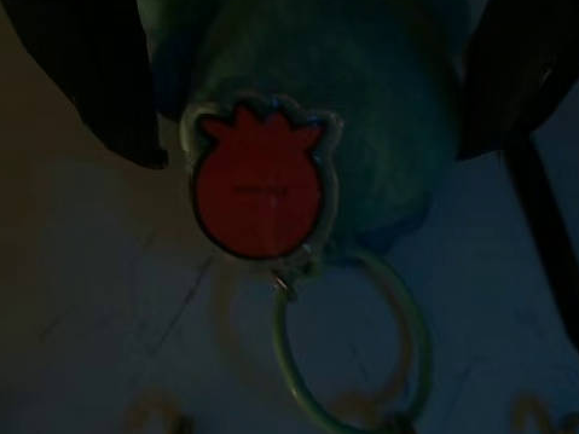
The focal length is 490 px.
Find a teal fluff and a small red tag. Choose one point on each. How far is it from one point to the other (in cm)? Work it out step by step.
Teal fluff: at (305, 9), depth ≈ 9.0 cm
Small red tag: at (256, 178), depth ≈ 7.7 cm
Difference across the image ≈ 3.3 cm
Depth difference = 9.0 − 7.7 = 1.3 cm
Total distance = √(difference across the image² + depth difference²) = √(3.3² + 1.3²) = 3.5 cm
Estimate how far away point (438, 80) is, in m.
0.088
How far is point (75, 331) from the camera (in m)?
0.101
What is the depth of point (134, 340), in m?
0.099
